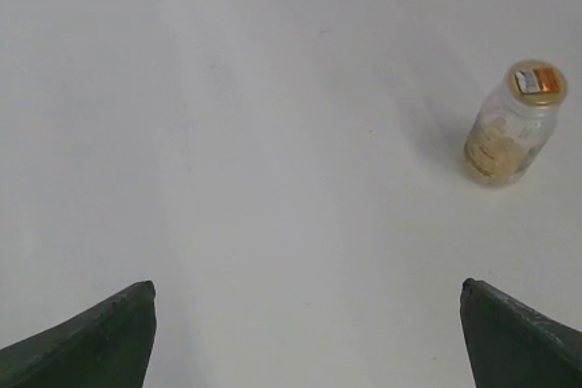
[INFO] object width the amber vial at (516, 120): 4.8 cm
[INFO] object length the amber vial at (516, 120): 9.7 cm
